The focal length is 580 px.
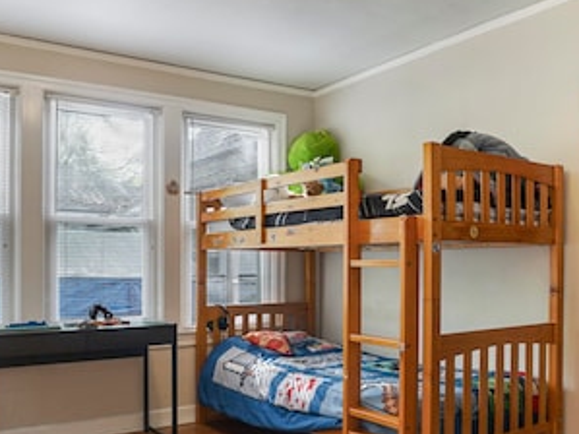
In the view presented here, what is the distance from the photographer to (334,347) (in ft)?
12.8

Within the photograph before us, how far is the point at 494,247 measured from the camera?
332cm

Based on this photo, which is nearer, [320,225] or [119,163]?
[320,225]

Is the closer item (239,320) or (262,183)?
(262,183)

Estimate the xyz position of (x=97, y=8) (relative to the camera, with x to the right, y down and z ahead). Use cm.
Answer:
(-104, -111, 312)

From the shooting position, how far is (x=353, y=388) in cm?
279

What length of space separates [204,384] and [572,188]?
8.04 feet

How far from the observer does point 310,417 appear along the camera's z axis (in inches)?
116

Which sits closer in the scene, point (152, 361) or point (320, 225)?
point (320, 225)

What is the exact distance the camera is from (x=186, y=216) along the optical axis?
13.3 ft

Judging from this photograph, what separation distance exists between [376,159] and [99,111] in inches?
75.3

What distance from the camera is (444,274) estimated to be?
3679mm

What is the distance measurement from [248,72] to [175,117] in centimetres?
64

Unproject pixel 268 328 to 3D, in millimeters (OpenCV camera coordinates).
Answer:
(-168, 826, 4244)

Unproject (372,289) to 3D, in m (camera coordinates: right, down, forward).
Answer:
(0.56, 0.51, 4.07)

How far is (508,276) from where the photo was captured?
3.34m

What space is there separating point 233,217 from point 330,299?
3.84 ft

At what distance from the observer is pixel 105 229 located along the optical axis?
3759mm

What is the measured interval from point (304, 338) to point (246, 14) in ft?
6.82

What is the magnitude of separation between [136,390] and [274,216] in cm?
150

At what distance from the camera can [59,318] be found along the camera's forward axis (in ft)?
11.5
